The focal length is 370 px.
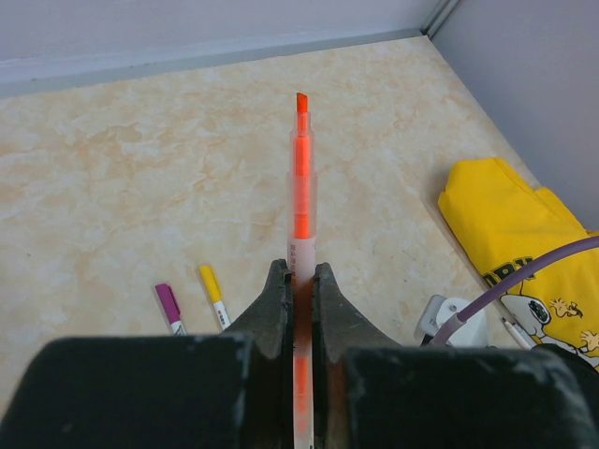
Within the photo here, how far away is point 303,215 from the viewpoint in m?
0.118

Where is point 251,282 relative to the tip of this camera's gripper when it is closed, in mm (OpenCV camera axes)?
(-61, 46, 263)

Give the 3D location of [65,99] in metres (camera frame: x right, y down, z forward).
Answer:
(-0.281, -0.148, 0.425)

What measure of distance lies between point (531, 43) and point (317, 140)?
0.462 m

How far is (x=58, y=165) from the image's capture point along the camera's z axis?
39.1 centimetres

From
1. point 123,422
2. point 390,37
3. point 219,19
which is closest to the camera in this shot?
point 123,422

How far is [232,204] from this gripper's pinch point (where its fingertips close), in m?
0.311

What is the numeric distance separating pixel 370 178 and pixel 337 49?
0.868 feet

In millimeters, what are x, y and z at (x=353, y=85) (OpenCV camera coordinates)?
(83, -236, 616)

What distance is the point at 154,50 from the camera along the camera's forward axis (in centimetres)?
49.8

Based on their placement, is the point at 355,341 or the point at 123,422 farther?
the point at 355,341

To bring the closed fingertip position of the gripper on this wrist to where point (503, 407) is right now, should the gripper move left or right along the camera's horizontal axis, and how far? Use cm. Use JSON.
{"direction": "right", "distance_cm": 1.6}

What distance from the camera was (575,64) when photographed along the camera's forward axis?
61.9 centimetres

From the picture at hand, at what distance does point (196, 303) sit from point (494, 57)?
2.369ft

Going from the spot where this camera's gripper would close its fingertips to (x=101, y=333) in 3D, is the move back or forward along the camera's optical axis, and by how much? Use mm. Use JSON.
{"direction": "forward", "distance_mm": 192}

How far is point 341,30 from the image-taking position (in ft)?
2.190

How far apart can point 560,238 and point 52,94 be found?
716 millimetres

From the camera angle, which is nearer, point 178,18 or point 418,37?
point 178,18

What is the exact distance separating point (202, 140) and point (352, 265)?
0.818 ft

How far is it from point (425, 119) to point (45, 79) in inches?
22.26

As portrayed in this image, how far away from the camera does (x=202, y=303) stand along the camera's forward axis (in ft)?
1.263

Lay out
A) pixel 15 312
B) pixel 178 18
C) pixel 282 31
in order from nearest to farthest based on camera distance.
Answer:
pixel 15 312 < pixel 178 18 < pixel 282 31

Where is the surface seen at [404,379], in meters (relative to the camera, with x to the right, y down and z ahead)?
(0.009, 0.014, 0.032)

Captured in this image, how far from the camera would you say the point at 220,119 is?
491 mm

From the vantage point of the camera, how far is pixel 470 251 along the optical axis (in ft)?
1.733

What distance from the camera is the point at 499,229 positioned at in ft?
1.697

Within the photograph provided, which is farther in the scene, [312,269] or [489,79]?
[489,79]
